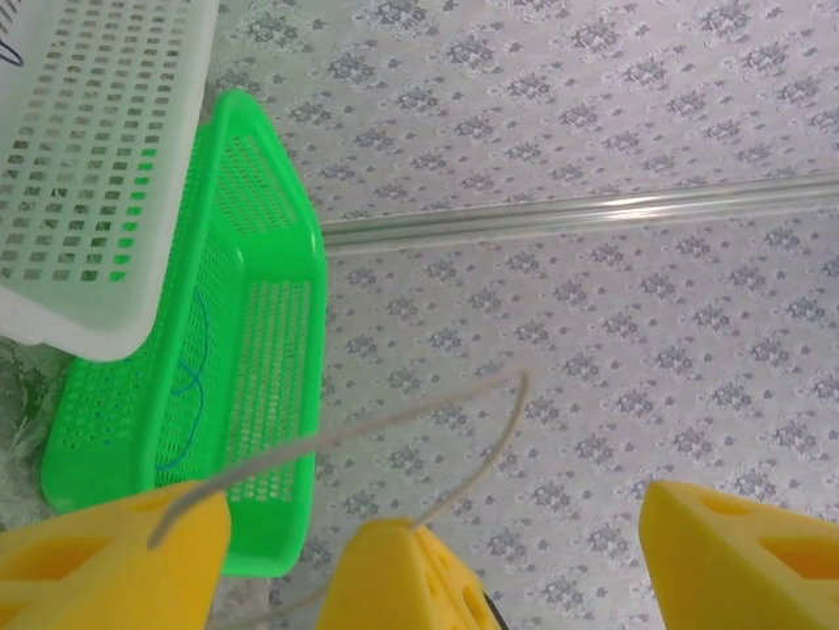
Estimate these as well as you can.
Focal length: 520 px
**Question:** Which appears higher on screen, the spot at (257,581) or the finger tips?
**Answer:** the finger tips

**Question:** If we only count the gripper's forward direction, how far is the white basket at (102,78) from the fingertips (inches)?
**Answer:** 11.1 inches

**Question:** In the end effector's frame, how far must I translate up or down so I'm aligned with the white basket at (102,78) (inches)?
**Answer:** up: 2.7 inches

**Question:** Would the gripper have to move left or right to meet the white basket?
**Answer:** left

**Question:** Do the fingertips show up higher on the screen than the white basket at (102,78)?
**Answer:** no

